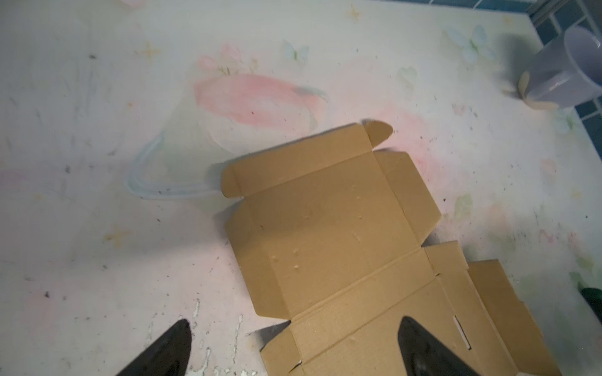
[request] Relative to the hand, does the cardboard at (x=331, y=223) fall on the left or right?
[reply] Right
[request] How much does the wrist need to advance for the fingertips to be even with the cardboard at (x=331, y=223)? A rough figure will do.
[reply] 17 centimeters
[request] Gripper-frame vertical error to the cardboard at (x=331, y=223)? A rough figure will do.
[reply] Down by 5 centimeters
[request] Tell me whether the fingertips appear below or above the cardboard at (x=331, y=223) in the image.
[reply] Below
